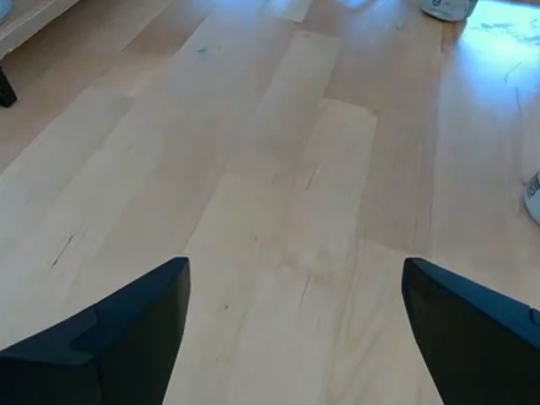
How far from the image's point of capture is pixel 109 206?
0.247 m

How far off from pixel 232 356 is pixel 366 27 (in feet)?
1.153

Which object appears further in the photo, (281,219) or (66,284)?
(281,219)

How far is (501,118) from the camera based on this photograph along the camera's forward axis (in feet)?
1.089

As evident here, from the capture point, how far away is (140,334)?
0.072m

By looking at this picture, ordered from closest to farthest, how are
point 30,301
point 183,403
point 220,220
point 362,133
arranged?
point 183,403, point 30,301, point 220,220, point 362,133

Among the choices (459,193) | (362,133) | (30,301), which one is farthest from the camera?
(362,133)

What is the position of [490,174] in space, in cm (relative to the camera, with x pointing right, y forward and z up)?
(15.9, 29.0, 2.0)

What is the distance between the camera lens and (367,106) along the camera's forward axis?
328 millimetres

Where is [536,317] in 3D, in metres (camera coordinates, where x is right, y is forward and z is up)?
(0.047, 0.071, -0.020)

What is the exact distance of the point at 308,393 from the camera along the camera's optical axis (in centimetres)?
18.9

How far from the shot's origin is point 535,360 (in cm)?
6.2

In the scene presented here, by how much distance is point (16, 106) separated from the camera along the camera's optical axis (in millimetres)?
298

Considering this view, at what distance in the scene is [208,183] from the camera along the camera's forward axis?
26.5cm

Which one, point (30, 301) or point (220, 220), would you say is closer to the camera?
point (30, 301)

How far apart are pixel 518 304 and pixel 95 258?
20.9 centimetres

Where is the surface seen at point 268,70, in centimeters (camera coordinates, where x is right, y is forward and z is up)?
(-0.2, 34.9, 11.6)

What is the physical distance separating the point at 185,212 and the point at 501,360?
203 mm

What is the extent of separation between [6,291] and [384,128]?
0.275 metres

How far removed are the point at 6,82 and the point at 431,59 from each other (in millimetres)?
364

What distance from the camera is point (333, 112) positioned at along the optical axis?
1.052 ft

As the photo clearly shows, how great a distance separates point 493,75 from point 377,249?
24.1 centimetres

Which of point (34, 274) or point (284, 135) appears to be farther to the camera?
point (284, 135)
